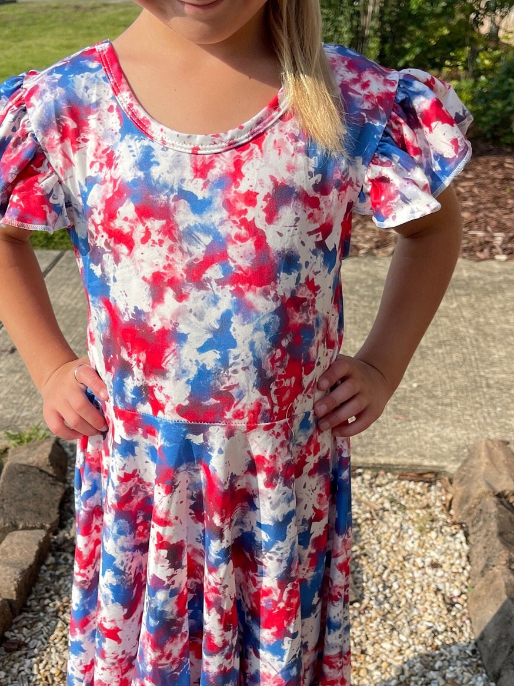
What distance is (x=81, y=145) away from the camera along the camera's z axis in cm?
127

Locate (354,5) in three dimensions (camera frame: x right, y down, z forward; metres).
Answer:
(0.75, -2.59, 7.22)

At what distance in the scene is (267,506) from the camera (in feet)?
4.41

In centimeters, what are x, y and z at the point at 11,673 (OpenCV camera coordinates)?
(-61, 82, 215)

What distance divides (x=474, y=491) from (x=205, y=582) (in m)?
1.58

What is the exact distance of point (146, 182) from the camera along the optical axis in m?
1.23

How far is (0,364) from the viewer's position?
354 cm

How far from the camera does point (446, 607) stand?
246cm

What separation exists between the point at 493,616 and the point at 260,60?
1603 mm

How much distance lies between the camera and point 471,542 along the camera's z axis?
2.67m

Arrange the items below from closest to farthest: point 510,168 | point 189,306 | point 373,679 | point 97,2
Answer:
point 189,306 < point 373,679 < point 510,168 < point 97,2

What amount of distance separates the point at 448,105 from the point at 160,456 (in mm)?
666

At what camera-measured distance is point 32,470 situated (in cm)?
272

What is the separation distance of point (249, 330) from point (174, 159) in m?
0.25

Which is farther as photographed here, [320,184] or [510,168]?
[510,168]

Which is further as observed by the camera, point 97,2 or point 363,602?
point 97,2

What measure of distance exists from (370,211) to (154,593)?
667 millimetres

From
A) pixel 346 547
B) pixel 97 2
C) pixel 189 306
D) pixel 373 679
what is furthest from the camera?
pixel 97 2

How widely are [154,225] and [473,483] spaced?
187 cm

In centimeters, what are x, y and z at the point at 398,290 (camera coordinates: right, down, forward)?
(22, -8, 145)

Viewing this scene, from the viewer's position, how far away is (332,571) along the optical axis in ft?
4.95

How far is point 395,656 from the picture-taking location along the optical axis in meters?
2.29

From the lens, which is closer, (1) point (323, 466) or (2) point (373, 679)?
(1) point (323, 466)
